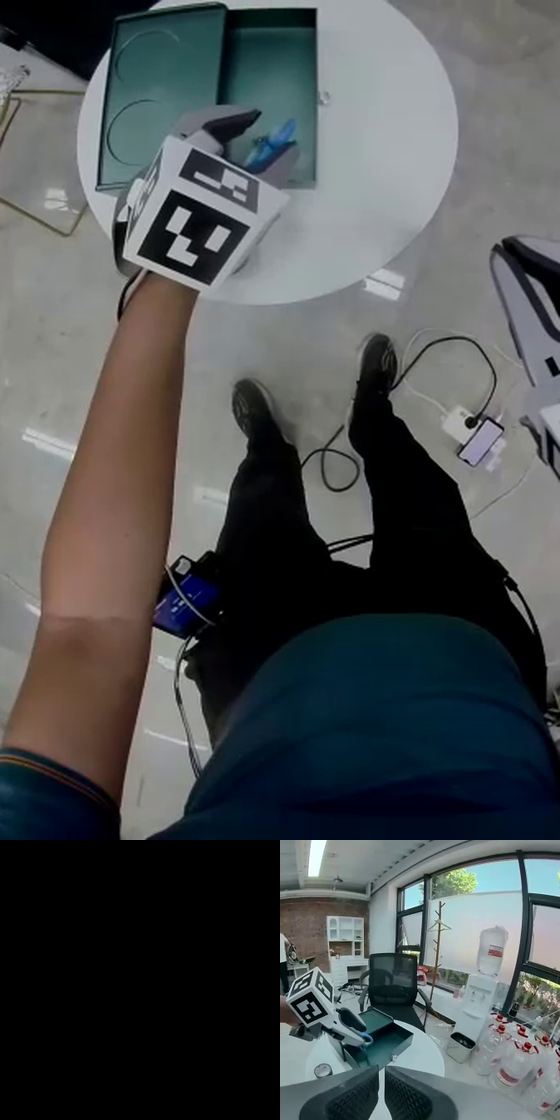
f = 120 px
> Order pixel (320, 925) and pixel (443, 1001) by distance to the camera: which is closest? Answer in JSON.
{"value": "pixel (443, 1001)"}
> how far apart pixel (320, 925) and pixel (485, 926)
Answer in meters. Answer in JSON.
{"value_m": 3.98}
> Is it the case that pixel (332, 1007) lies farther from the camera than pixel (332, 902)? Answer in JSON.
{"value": false}
